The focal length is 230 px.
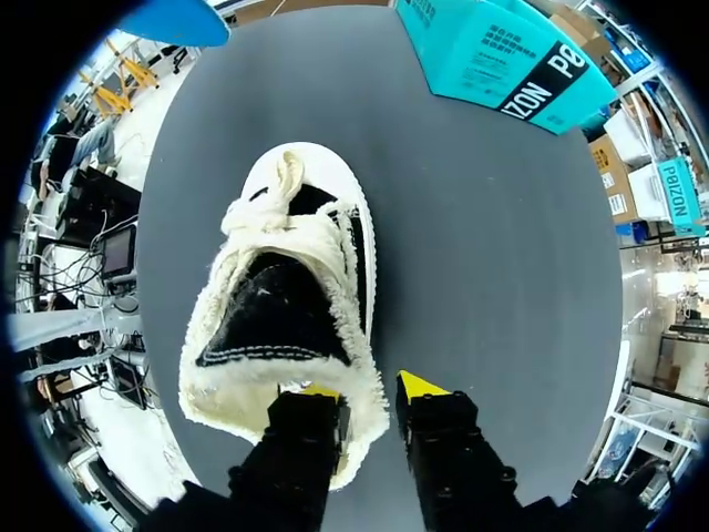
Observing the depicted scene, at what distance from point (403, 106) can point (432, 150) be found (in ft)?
0.203

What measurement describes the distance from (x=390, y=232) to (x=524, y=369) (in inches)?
7.79

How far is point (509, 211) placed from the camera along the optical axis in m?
0.198

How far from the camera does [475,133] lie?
198 millimetres

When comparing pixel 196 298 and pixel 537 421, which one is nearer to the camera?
pixel 196 298

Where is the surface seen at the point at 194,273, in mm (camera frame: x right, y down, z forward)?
(-158, -8, 167)

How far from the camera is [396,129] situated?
189 mm

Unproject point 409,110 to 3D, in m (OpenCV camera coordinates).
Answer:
(0.041, -0.179, 0.192)

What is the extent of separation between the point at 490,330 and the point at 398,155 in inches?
7.09

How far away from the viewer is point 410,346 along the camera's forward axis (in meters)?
0.183

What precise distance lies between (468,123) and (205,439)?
44.8cm

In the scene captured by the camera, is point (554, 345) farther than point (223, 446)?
Yes

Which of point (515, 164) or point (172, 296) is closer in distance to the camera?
point (172, 296)

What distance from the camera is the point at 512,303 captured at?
0.194m

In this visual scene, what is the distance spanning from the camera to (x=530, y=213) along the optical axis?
201 mm

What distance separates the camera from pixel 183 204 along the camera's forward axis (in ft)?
0.547

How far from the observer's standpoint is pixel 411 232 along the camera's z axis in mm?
186

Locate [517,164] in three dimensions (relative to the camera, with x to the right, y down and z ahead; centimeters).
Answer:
(17.0, -13.5, 20.3)

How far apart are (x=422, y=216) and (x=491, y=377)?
164 millimetres

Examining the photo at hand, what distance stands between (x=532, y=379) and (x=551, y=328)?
6.1cm

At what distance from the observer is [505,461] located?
0.191 m
